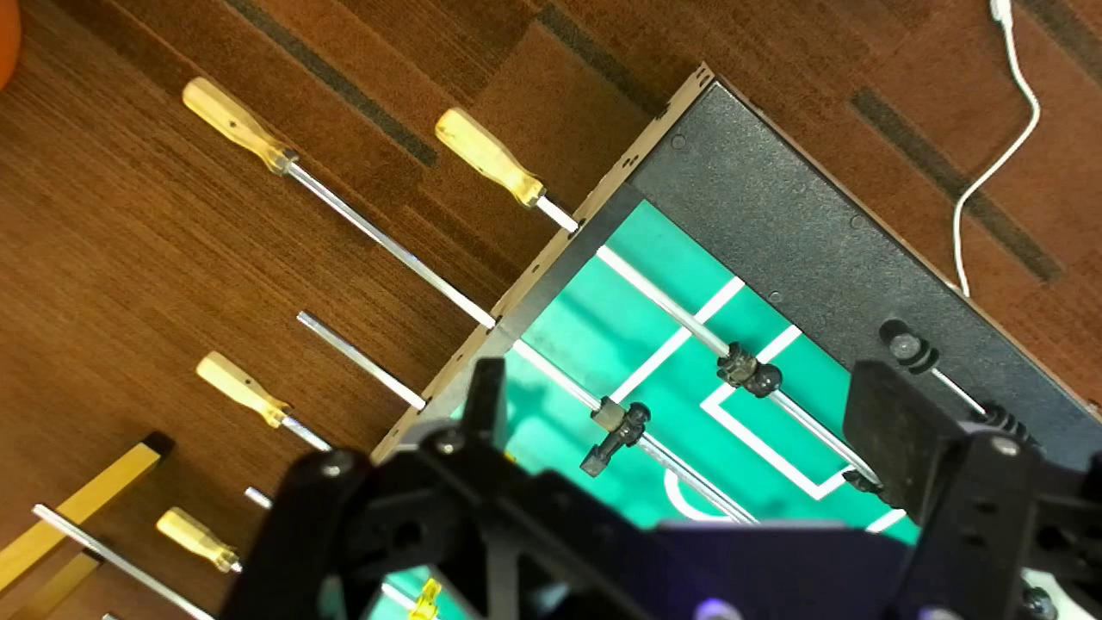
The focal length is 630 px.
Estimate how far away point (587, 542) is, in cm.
8.4
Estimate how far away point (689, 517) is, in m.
0.857
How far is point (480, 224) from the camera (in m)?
1.563
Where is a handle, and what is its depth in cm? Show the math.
Pixel: (472, 143)
Endpoints: (441, 116), (538, 199)
Size in pixels = √((538 − 441)² + (199 − 116)²) = 128 px
Physical size ≈ 12.3 cm
Distance = focal length × physical size / size in pixels = 630 × 12.3 / 128 = 60.5 cm
